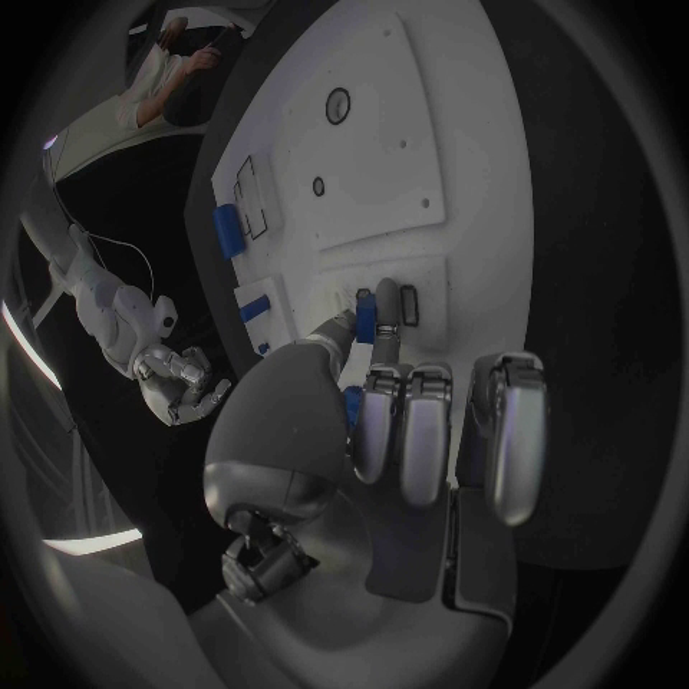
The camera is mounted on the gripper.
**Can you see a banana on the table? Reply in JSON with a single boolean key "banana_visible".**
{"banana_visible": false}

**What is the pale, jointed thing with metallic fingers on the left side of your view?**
Another robot arm and hand

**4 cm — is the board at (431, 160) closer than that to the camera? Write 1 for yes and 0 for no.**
0

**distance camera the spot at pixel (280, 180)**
About 15.5 cm.

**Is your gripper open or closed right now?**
Your thumb and index finger are closed around a small object, while the other fingers are held apart from it.

